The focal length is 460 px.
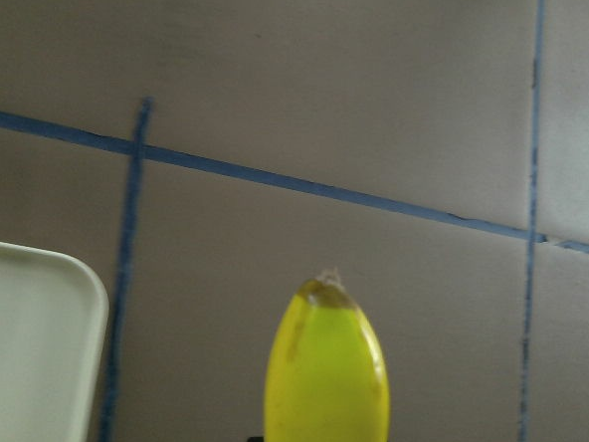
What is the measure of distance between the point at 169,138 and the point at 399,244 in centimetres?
21.9

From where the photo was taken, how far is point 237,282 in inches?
13.80

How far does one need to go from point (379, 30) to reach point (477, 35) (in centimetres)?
12.2

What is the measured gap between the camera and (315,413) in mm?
119

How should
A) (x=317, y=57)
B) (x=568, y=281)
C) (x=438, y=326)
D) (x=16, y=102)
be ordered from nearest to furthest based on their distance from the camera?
(x=16, y=102)
(x=317, y=57)
(x=438, y=326)
(x=568, y=281)

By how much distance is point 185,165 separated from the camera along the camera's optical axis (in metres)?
0.336

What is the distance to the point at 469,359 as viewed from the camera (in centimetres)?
44.8

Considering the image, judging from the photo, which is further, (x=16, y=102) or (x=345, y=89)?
(x=345, y=89)

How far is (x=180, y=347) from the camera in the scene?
33.0 centimetres

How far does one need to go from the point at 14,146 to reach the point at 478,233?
402mm

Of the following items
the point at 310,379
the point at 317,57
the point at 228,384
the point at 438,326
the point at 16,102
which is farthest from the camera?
the point at 438,326

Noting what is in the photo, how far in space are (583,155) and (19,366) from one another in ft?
1.933

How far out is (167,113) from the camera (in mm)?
332

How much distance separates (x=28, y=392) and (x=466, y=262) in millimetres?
377

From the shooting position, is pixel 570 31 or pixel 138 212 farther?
pixel 570 31

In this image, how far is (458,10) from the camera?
460mm

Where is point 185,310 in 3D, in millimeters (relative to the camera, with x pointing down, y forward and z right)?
(64, 333, -78)

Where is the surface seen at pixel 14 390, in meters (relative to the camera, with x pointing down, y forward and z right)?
(0.105, 0.282, -0.173)

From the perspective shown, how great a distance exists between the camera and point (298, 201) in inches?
14.80

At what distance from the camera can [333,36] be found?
15.58 inches

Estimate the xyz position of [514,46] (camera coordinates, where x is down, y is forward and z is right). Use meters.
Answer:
(-0.186, 0.495, 0.235)

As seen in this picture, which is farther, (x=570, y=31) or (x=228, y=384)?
(x=570, y=31)

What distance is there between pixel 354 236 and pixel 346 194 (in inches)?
1.44
